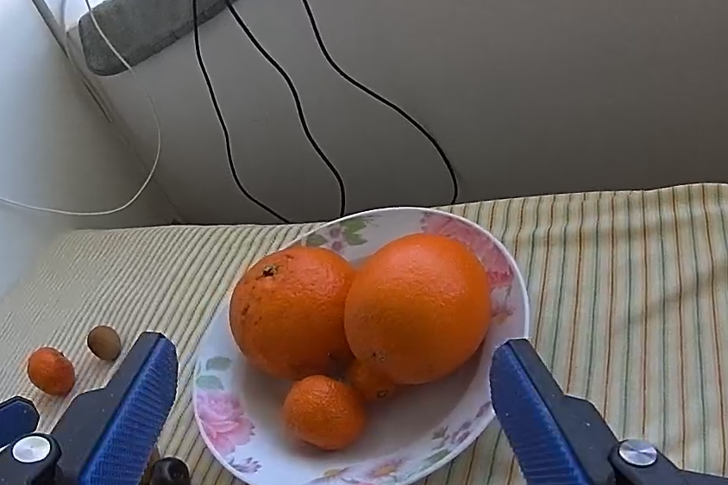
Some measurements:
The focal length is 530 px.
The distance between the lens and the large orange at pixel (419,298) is 207 mm.
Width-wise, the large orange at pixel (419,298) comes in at 62 mm.
